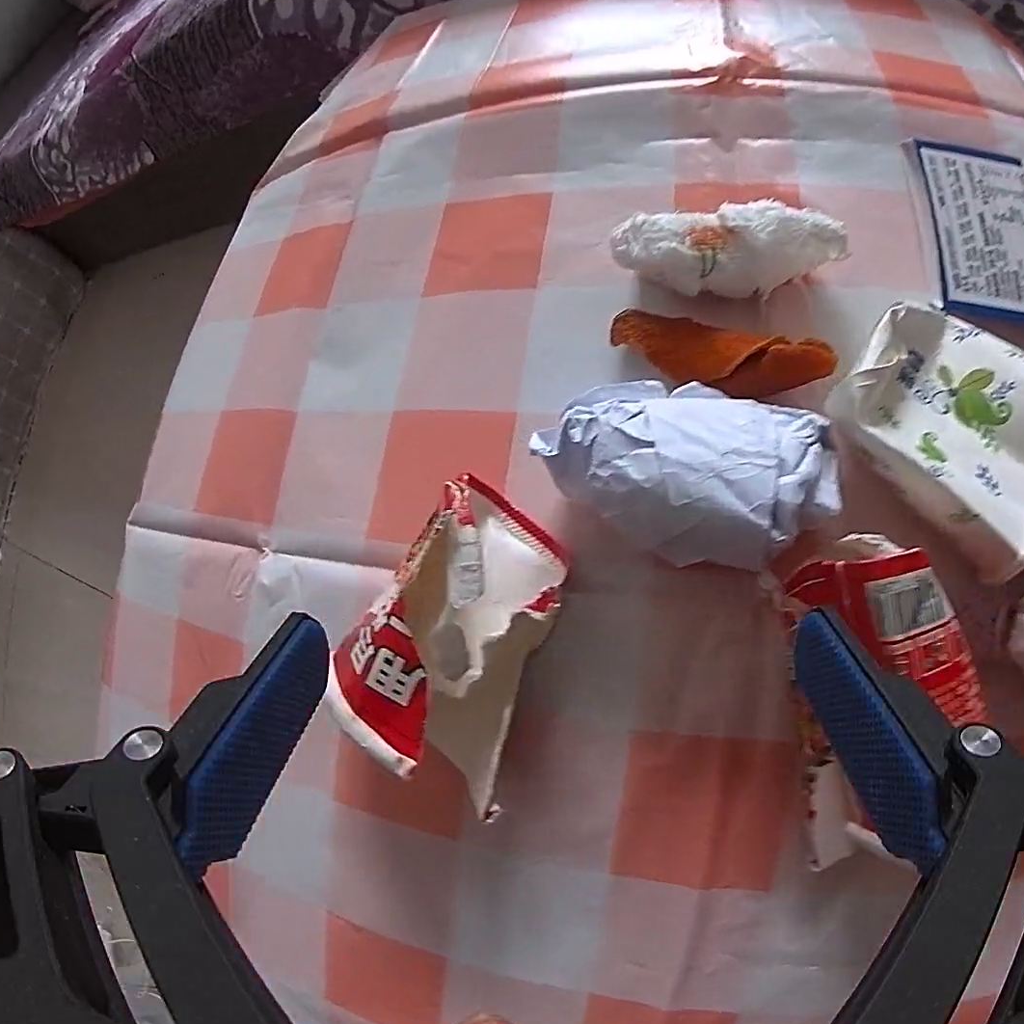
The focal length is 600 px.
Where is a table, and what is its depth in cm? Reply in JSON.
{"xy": [476, 252], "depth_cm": 26.2}
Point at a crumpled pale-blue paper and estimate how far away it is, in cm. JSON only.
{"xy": [693, 482], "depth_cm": 15.7}
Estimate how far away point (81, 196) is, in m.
0.650
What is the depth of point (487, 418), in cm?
23.3
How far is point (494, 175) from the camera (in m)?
0.275
